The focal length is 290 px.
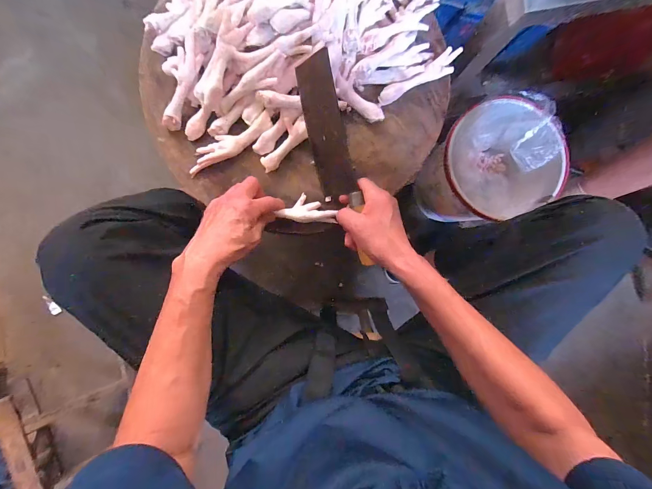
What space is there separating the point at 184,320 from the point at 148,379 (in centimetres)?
6.8

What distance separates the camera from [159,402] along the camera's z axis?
29.5 cm

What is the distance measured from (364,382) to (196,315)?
206mm

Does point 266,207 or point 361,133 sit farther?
point 361,133

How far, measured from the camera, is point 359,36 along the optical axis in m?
0.408

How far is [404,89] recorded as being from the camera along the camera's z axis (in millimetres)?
435

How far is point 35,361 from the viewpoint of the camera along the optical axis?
0.722 m

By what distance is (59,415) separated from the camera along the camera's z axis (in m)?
0.623

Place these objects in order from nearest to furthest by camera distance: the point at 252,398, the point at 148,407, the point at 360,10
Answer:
the point at 148,407 → the point at 252,398 → the point at 360,10

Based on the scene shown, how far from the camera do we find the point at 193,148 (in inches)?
17.25

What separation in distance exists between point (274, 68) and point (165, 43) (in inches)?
6.45

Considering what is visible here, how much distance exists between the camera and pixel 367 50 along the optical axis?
414 mm

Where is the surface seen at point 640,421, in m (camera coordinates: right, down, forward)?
(1.039, 0.586, 0.953)

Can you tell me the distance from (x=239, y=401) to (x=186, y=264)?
7.23 inches

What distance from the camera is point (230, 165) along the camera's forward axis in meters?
0.443

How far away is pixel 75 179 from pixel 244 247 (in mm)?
798

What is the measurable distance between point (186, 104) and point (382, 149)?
30.5cm

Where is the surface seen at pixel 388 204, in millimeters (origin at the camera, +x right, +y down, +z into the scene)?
(75, -48, 351)

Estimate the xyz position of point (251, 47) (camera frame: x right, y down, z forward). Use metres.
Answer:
(-0.101, -0.268, 0.395)

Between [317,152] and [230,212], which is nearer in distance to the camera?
[230,212]

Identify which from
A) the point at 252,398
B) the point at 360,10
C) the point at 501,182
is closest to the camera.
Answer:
the point at 252,398

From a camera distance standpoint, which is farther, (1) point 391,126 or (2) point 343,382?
(1) point 391,126

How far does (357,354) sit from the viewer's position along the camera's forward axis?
0.379m
